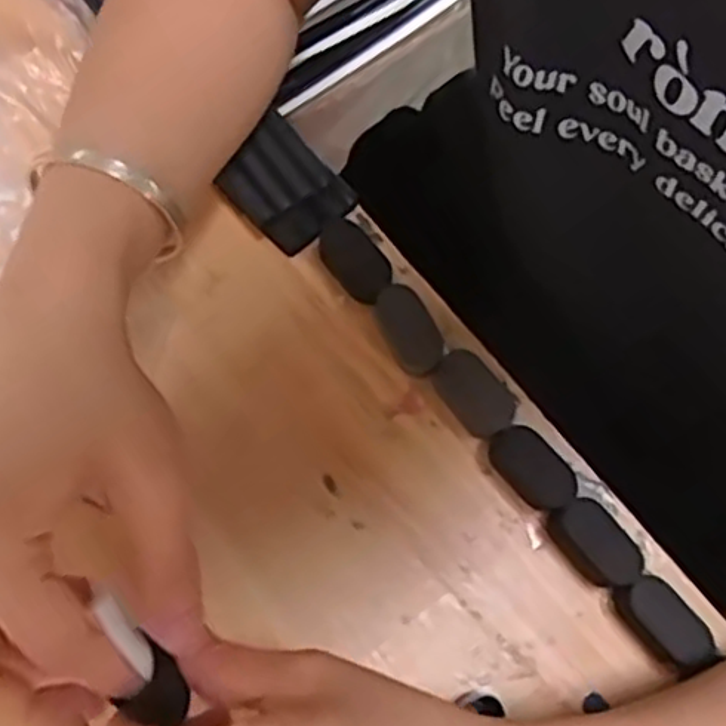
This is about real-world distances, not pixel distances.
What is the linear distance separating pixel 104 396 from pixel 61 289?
37 millimetres

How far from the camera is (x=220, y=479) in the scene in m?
0.339

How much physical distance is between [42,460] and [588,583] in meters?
0.225

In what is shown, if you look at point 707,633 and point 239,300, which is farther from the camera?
point 239,300

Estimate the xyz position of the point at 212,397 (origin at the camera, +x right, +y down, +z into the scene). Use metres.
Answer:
(-0.062, 0.014, 0.349)

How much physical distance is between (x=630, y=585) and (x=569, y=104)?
180 millimetres

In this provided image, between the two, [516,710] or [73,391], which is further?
[516,710]

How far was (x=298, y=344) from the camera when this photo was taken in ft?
1.186

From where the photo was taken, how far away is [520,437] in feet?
1.131

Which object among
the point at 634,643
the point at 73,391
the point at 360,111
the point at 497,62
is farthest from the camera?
the point at 360,111

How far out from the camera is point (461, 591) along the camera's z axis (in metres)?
0.344

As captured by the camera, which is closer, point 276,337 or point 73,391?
point 73,391

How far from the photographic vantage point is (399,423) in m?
0.359

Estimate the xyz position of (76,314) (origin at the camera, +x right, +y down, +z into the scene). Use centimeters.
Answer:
(-8.3, -1.4, 24.2)

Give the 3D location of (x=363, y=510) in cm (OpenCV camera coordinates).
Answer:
(0.0, 6.0, 34.8)

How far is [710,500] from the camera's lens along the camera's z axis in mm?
432

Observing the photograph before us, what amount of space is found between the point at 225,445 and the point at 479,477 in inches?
4.13

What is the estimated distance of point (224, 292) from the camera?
368 mm

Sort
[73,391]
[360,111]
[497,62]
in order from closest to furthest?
[73,391], [497,62], [360,111]

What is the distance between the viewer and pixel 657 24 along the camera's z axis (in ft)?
0.832

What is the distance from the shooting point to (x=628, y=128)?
298 millimetres

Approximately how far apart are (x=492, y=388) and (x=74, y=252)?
176 mm

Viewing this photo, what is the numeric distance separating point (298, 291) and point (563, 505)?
14.0cm
